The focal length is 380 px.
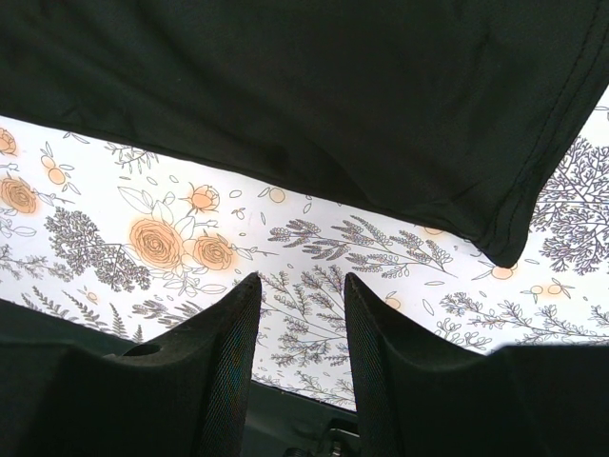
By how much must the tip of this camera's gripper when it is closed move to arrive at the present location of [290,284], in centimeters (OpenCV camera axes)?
(-0.8, 1.4, 9.6)

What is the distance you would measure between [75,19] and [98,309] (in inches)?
8.35

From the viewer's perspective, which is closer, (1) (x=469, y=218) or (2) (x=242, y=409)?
(2) (x=242, y=409)

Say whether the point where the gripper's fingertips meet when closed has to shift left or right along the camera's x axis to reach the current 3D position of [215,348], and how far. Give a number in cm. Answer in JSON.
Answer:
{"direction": "left", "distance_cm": 1.7}

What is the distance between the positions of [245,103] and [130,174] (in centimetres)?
9.2

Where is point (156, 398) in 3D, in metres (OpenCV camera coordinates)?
(-0.020, 0.023, 0.050)

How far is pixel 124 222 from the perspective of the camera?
0.25m

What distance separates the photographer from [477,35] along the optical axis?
0.16 m

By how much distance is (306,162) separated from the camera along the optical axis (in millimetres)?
199

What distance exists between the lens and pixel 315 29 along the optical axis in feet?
0.55

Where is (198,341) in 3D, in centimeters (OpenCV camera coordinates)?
(-2.3, 2.4, 8.2)

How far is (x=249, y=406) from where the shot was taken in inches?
12.62

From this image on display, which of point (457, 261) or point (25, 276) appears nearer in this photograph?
point (457, 261)

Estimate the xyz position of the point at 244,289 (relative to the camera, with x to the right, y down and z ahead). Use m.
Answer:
(-0.020, 0.019, 0.123)

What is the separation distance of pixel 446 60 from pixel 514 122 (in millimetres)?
42

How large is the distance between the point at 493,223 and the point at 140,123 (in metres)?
0.20

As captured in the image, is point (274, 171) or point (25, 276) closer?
point (274, 171)

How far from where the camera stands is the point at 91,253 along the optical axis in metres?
0.27

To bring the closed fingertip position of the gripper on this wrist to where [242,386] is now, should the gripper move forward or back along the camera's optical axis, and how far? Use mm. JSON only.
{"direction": "back", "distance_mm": 45}

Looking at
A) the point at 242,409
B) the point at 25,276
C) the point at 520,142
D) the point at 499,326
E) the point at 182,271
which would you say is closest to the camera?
the point at 242,409

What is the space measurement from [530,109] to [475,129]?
0.077ft

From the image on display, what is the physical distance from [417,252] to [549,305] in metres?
0.08

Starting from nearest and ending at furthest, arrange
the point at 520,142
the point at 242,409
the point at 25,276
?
the point at 242,409
the point at 520,142
the point at 25,276

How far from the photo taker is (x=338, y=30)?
167mm

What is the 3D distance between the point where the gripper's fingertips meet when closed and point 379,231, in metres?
0.08

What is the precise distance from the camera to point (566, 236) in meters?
0.19

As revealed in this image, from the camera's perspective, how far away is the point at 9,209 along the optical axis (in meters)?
0.27
